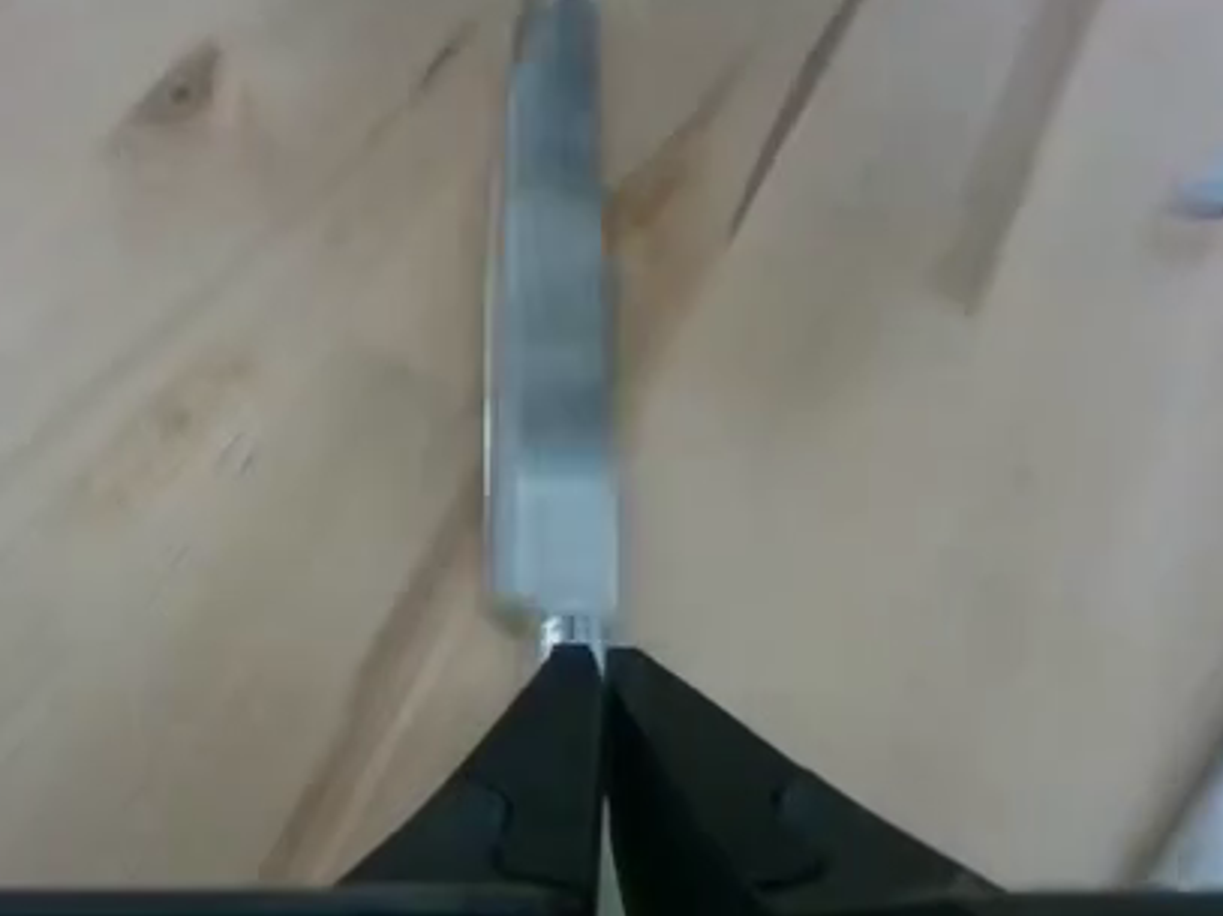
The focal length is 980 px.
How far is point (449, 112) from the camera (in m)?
0.155
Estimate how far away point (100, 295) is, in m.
0.134
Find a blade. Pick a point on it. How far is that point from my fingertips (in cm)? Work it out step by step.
Where the fingertips would meet: at (603, 686), depth ≈ 11.0 cm
Blade: at (548, 310), depth ≈ 14.5 cm
Ahead = object depth - fingertip depth = 14.5 - 11.0 = 3.5 cm
Right of the fingertips ≈ -0.5 cm
Down from the fingertips ≈ -5.0 cm
Distance = √(ahead² + right² + down²) = √(3.5² + (-0.5)² + (-5.0)²) = 6.1 cm
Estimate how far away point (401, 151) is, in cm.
15.1
